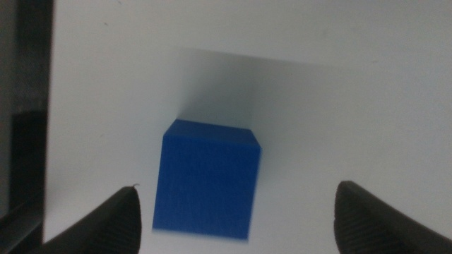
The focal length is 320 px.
Operator: How far in front of the tool tip does the blue cube sit along the gripper's pointing direction, ignoring sideways offset (inches)? Answer in JSON.
Robot: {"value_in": 1.8}
Operator: Is my end effector aligned on the blue cube inside 0.3 inches? Answer in JSON.
Robot: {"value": false}
